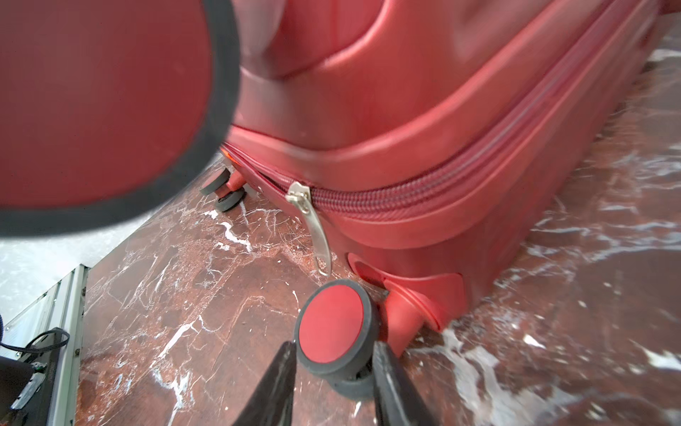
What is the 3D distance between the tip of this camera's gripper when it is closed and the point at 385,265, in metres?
0.04

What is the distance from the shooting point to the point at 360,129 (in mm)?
69

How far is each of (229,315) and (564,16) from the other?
0.970 ft

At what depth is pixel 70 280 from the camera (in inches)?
19.77

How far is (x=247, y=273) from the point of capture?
0.920ft

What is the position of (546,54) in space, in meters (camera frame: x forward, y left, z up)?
(0.077, -0.069, 0.048)

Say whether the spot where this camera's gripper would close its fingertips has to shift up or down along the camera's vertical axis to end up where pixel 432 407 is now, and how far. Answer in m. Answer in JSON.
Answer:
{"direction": "down", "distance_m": 0.053}

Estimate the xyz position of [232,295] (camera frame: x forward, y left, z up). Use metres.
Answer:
(0.267, 0.112, -0.084)

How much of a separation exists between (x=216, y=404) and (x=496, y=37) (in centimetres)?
26.6

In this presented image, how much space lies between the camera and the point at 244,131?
12.7 centimetres

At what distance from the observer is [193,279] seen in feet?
1.04

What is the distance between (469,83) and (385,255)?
2.68 inches

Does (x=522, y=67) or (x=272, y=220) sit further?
(x=272, y=220)

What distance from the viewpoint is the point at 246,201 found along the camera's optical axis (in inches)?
15.75

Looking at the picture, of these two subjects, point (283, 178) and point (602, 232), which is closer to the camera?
point (283, 178)

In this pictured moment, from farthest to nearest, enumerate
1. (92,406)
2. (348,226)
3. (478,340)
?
(92,406)
(478,340)
(348,226)

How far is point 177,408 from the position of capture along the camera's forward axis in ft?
0.68

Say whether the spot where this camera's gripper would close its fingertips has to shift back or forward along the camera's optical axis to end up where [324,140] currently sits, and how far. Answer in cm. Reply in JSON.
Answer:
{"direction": "back", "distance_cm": 1.7}

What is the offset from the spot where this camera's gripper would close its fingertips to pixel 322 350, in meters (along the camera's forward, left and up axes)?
(0.037, 0.006, -0.019)

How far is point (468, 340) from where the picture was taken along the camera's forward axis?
15.0 centimetres

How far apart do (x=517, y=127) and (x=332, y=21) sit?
0.07 meters

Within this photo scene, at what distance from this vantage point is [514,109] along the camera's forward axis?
78 mm

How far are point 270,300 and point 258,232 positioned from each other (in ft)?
0.36

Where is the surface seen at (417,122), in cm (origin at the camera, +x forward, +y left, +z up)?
(6.6, -2.3, 2.4)

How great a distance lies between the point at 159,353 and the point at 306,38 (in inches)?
12.77

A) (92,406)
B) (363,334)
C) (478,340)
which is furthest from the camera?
(92,406)

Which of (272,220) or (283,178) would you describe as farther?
(272,220)
